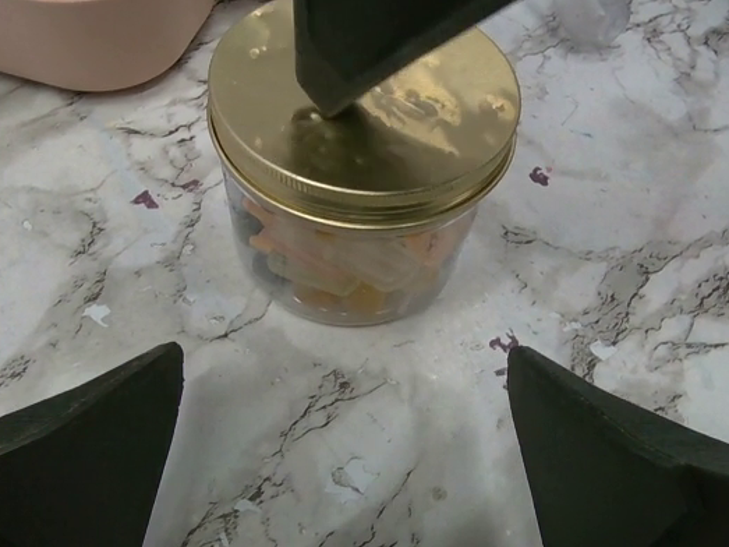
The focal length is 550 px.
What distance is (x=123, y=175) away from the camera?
20.3 cm

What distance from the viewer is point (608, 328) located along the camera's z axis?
0.190m

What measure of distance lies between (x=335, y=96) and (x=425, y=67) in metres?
0.035

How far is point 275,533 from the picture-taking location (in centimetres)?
14.6

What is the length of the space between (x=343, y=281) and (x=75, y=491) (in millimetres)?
83

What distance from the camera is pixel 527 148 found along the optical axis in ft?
0.762

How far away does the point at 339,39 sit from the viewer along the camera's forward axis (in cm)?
11.5

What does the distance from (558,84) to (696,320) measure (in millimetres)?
125

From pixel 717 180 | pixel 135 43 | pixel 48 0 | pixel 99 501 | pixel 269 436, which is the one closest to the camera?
pixel 99 501

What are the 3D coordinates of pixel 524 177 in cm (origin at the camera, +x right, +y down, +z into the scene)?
(6.5, -3.9, 22.3)

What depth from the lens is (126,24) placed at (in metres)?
0.196

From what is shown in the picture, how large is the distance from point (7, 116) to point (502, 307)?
200 millimetres

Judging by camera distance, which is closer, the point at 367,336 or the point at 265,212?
the point at 265,212

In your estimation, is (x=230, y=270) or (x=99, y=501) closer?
(x=99, y=501)

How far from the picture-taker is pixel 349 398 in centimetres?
16.7

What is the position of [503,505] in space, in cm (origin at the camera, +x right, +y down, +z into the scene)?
(4.0, 6.7, 15.6)

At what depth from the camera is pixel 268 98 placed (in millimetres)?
136

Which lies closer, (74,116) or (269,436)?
(269,436)

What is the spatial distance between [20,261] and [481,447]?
0.526 feet

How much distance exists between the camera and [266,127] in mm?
131

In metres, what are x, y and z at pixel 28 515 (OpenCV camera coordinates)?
(-0.050, 0.036, 0.081)

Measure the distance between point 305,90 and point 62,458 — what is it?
92mm

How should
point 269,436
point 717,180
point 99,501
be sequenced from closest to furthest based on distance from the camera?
point 99,501
point 269,436
point 717,180
